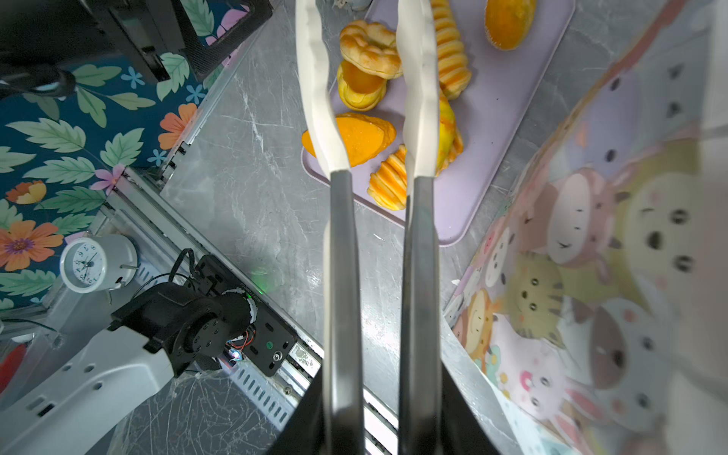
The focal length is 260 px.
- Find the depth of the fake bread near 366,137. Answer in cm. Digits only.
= 32.9
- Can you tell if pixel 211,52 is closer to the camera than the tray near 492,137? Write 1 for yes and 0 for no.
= 1
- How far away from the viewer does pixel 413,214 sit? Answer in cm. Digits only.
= 8.0
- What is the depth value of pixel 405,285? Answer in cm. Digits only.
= 7.6
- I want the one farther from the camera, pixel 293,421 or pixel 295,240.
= pixel 295,240
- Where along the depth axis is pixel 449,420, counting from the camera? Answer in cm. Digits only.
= 6.3
